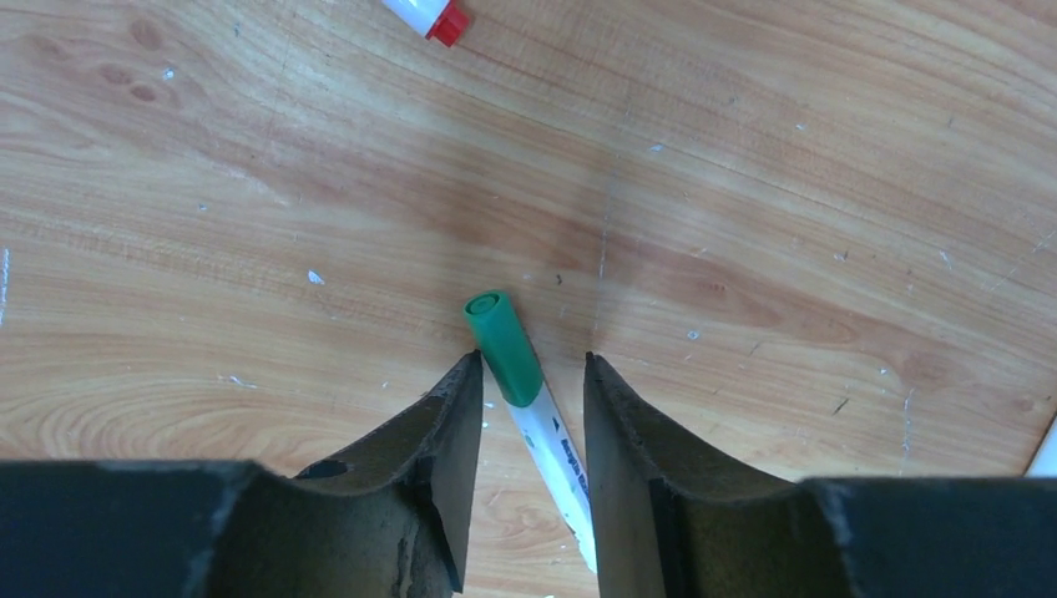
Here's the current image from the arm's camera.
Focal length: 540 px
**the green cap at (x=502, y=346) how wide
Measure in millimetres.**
13

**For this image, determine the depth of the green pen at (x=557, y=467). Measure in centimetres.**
16.3

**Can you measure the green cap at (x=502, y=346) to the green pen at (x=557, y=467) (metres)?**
0.046

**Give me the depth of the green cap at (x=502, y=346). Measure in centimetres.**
14.2

